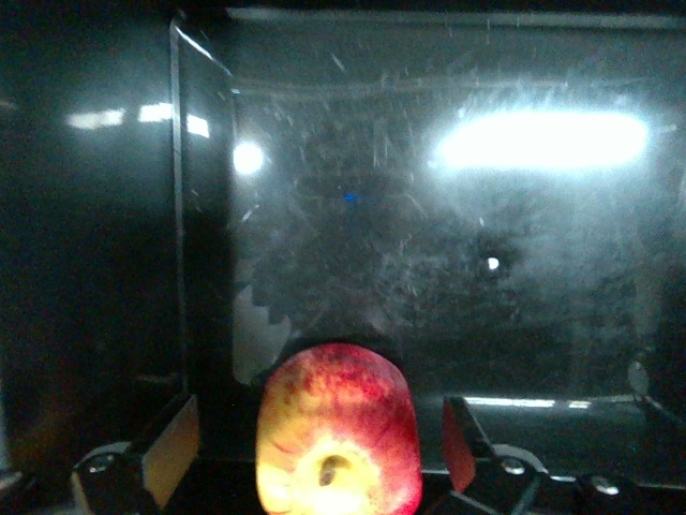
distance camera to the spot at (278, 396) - 0.16 m
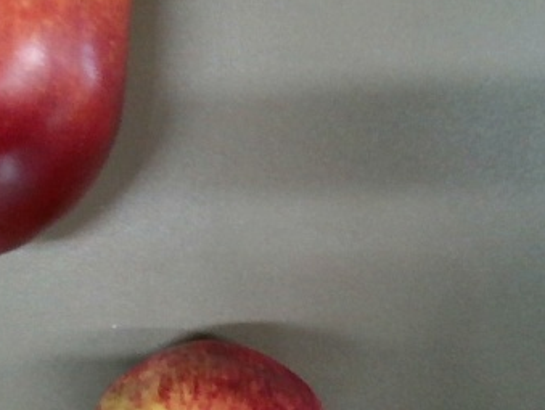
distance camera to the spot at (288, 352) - 0.19 m
